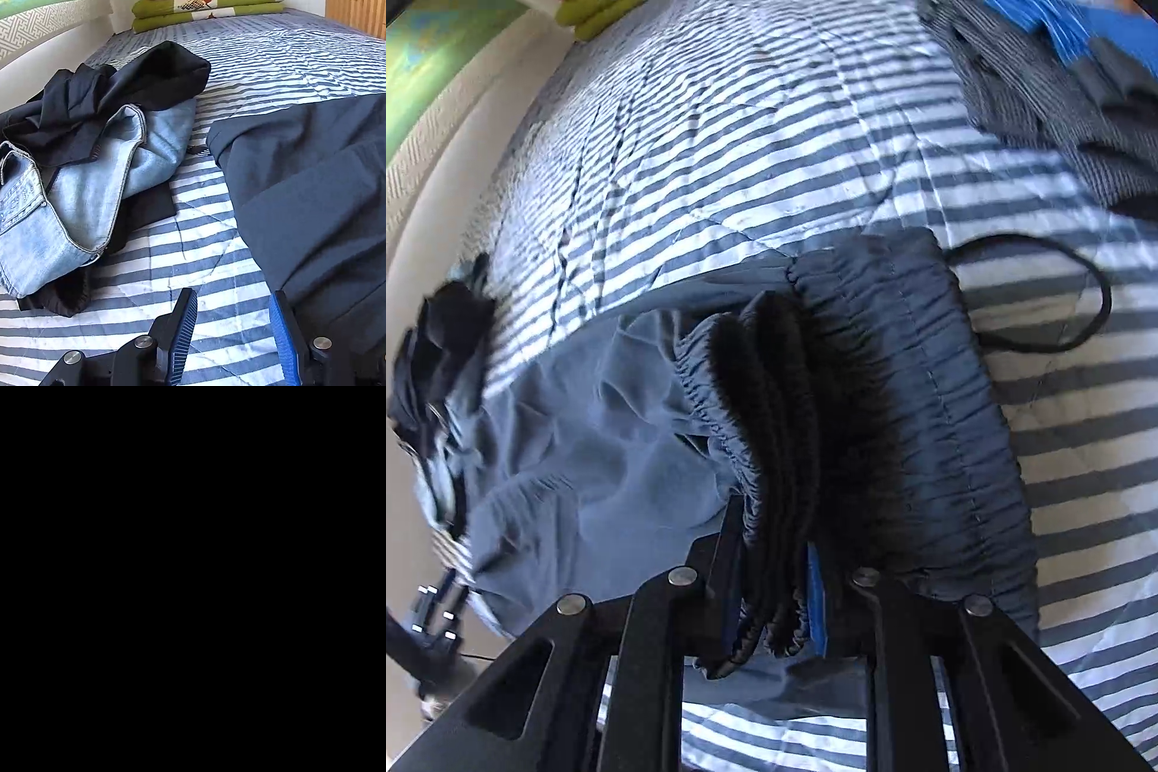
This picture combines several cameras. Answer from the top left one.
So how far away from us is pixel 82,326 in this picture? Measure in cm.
Pixel 82,326 sits about 18.1 centimeters away.

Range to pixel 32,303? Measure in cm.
Its depth is about 18.7 centimeters.

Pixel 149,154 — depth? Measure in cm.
It's 25.0 centimeters away.

